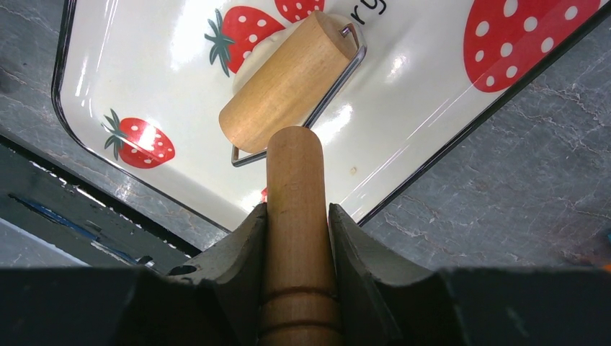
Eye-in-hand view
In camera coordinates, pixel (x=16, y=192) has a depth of 33.3 centimetres.
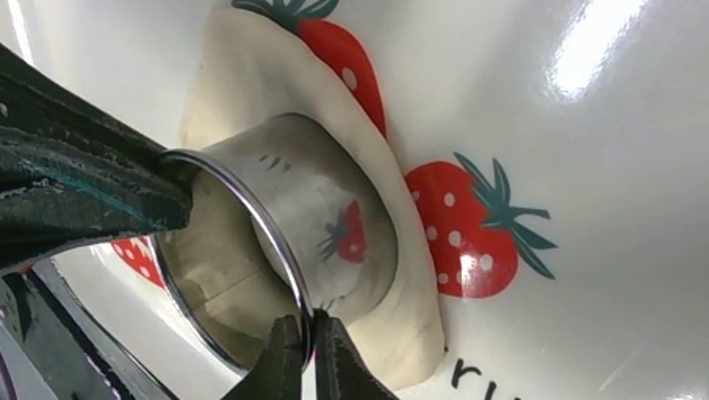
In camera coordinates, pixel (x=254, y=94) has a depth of 17.2 centimetres.
